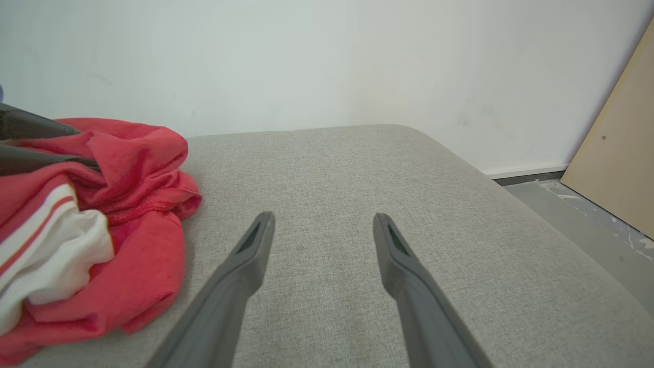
Q: What's the 3D distance the grey upholstered seat at <358, 168> to the white wall at <327, 61> in cm? No need to be exact. Answer in JSON.
A: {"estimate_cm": 35}
Q: Report the depth value at the white wall at <327, 61>. [cm] No need to be exact. Answer in JSON.
A: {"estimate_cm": 56}
Q: What distance separates the grey upholstered seat at <358, 168> from the camera in cm? No need to be exact. Answer in JSON.
A: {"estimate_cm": 32}
Q: Guess how far the spot at <345, 68> is from the lens. [cm] No need to be exact. Answer in JSON.
A: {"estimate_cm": 57}
